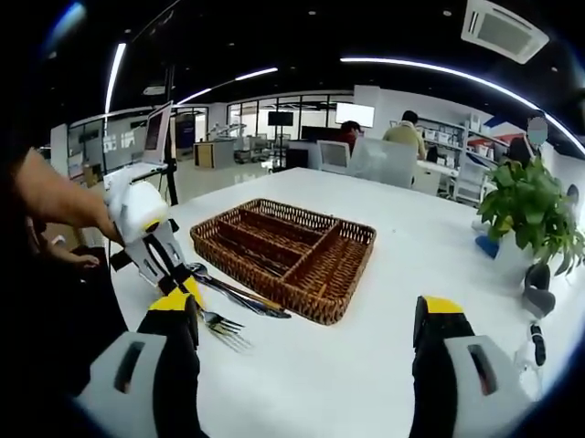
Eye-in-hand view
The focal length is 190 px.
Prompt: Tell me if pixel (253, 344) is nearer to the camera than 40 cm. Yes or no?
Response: Yes.

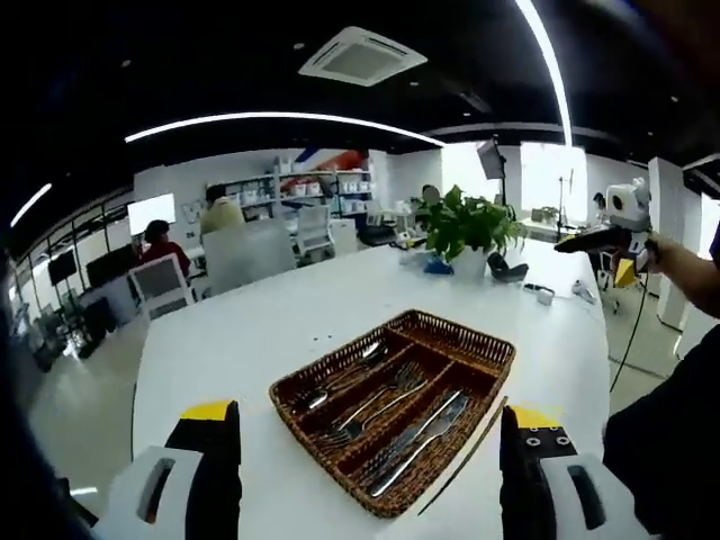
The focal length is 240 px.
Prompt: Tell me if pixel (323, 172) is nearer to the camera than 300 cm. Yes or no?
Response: No.

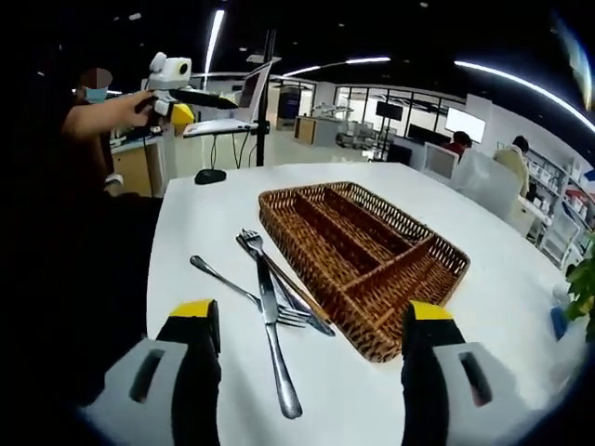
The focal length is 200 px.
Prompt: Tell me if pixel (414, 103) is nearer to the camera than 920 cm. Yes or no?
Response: Yes.

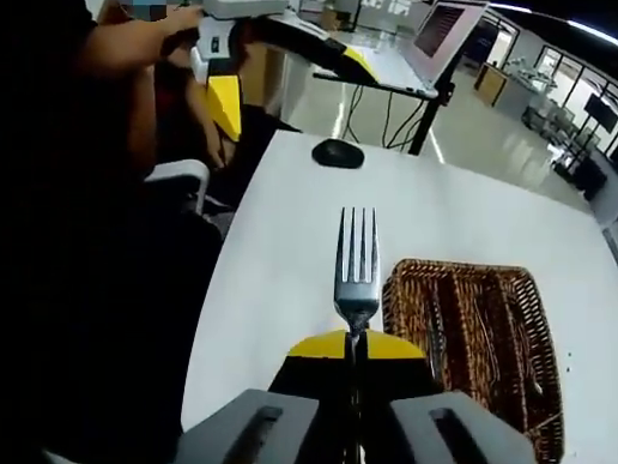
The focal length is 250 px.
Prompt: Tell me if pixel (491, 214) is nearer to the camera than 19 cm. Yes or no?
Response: No.

